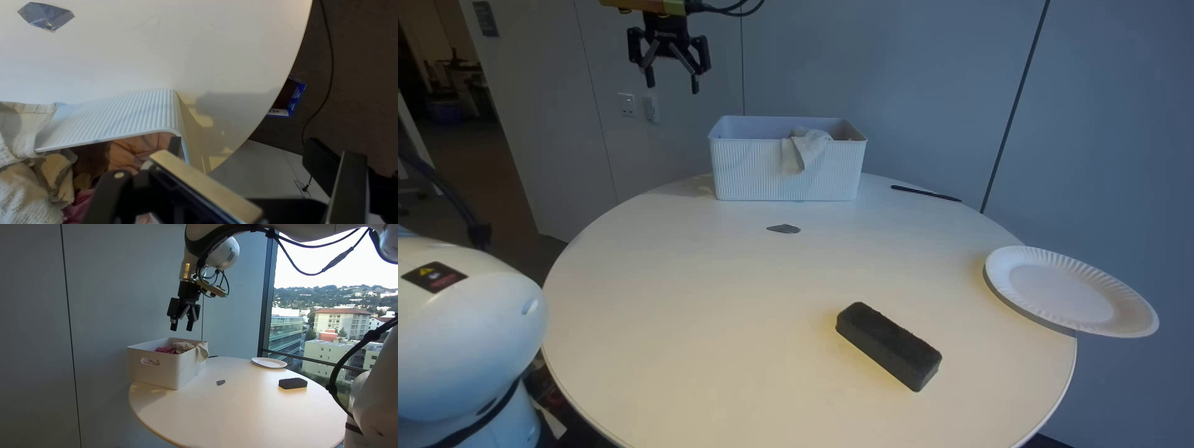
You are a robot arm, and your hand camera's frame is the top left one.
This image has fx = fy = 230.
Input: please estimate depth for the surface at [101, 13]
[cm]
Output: 34.9 centimeters
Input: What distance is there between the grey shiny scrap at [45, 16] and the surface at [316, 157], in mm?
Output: 406 millimeters
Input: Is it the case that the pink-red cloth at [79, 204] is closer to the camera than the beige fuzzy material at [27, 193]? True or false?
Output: false
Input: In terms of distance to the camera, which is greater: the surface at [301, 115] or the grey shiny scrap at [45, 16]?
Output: the surface at [301, 115]
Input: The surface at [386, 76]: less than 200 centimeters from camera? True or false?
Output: true
